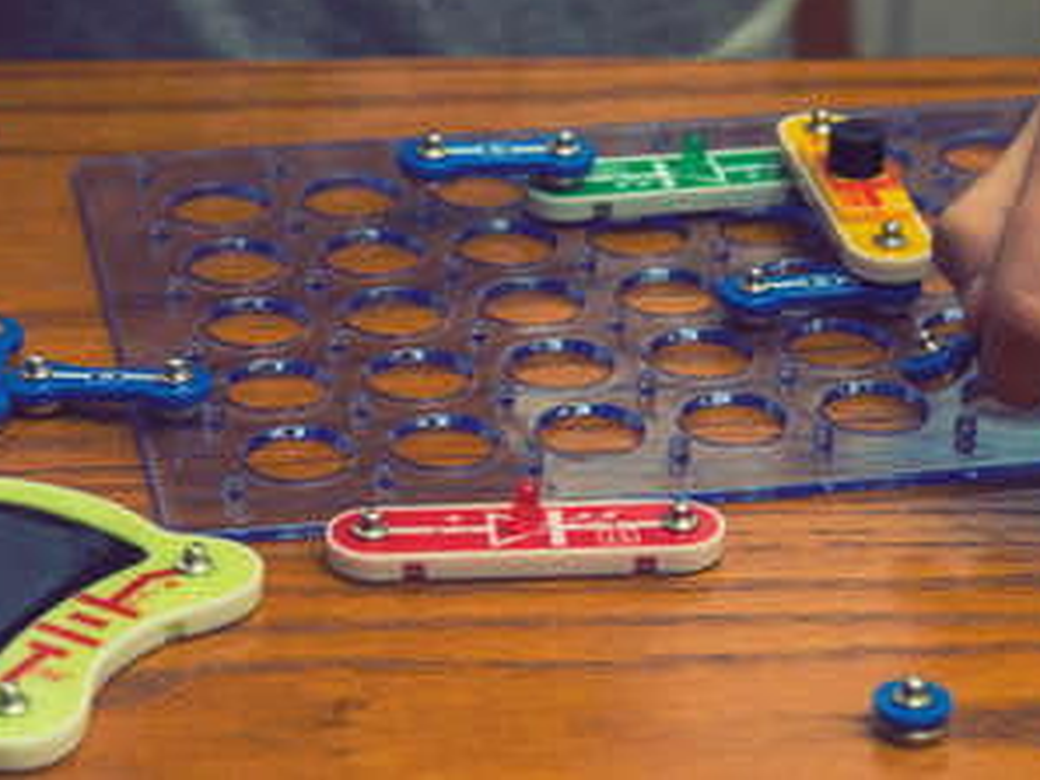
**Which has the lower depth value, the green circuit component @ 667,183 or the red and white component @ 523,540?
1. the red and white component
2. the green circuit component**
1

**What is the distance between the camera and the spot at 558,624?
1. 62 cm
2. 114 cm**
1

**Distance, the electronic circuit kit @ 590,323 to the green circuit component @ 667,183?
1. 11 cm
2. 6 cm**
2

